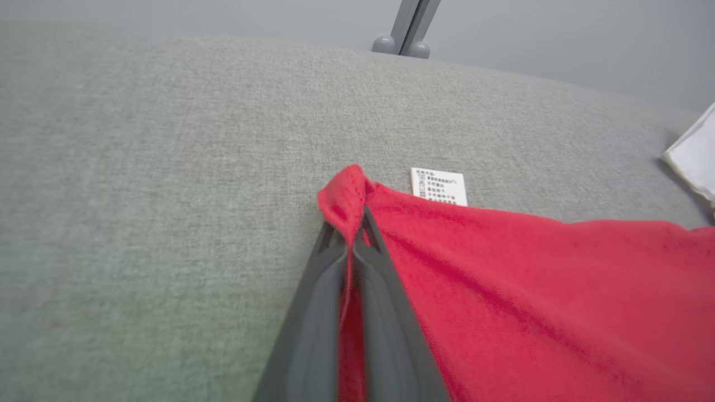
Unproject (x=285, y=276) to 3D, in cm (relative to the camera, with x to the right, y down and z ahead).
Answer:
(-2.5, 2.9, 9.5)

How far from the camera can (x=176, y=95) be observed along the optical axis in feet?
0.454

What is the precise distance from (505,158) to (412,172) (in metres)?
0.062

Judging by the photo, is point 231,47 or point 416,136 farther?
point 231,47

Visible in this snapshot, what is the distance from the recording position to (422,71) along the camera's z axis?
204 millimetres

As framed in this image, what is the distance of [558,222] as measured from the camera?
13.2cm

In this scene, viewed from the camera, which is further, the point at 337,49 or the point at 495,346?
the point at 337,49

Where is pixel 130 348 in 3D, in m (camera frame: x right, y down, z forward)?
(-0.065, 0.045, 0.076)

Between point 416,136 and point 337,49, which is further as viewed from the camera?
point 337,49

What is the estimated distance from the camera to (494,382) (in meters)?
0.084

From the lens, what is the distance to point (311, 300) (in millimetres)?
65

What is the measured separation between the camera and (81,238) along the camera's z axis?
9.0 cm

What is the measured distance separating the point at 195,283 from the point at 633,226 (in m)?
0.203

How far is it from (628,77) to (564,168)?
0.697 m

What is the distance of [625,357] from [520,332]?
4.0 centimetres

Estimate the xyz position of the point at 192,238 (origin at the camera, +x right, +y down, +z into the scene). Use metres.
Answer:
(-0.058, 0.016, 0.097)

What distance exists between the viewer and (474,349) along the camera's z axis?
89mm

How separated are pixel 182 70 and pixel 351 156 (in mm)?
111

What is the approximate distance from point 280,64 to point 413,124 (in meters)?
0.093

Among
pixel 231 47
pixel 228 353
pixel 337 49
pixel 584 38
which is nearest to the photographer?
pixel 228 353

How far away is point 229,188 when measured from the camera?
111 millimetres

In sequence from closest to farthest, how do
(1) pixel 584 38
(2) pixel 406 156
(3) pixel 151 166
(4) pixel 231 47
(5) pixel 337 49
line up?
(3) pixel 151 166 < (2) pixel 406 156 < (4) pixel 231 47 < (5) pixel 337 49 < (1) pixel 584 38

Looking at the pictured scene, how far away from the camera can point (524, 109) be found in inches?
7.76
